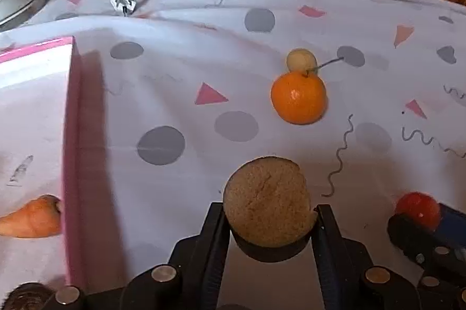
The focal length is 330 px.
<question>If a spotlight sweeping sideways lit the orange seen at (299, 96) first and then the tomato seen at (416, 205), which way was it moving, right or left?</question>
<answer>Right</answer>
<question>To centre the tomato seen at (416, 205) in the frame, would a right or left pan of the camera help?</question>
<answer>Right</answer>
